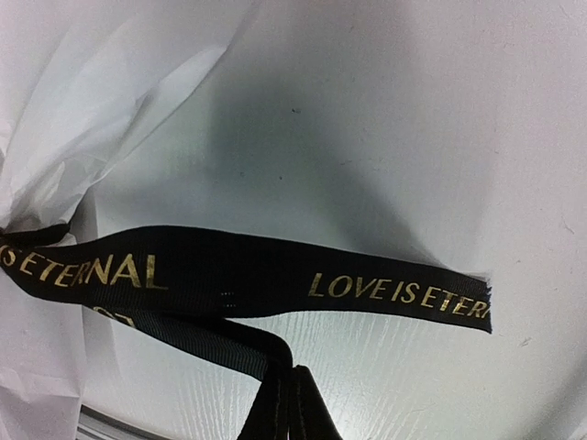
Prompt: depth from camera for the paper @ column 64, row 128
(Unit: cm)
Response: It's 10.9 centimetres away.

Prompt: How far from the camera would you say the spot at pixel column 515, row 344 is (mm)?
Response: The camera is 128 millimetres from the spot at pixel column 515, row 344.

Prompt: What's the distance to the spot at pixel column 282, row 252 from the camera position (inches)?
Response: It's 4.7 inches away.

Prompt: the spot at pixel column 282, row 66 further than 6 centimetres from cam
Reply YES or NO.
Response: YES

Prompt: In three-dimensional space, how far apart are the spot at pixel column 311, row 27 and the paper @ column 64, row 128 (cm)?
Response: 10.9 centimetres

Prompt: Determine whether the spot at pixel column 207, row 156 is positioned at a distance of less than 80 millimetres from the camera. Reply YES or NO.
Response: NO

